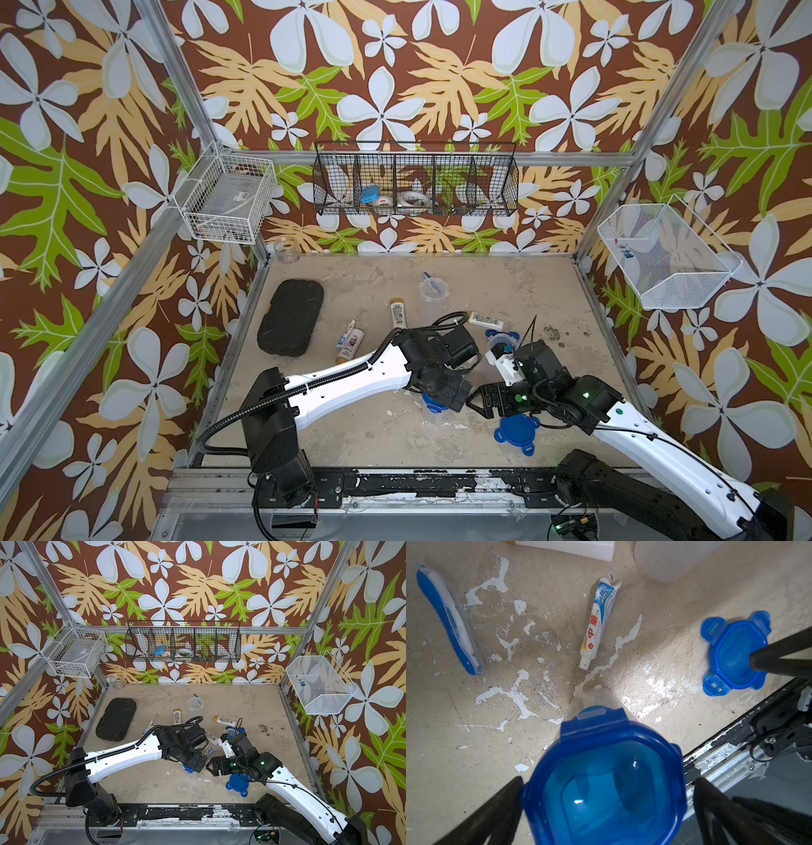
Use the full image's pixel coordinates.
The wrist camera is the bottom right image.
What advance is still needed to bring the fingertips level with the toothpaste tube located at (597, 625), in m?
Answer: about 0.142 metres
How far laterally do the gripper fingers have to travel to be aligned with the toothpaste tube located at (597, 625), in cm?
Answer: left: 1.4 centimetres
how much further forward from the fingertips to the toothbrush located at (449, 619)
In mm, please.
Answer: about 126 millimetres
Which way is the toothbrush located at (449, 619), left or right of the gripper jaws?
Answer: left
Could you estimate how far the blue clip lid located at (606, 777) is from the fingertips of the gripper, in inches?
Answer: about 0.6 inches
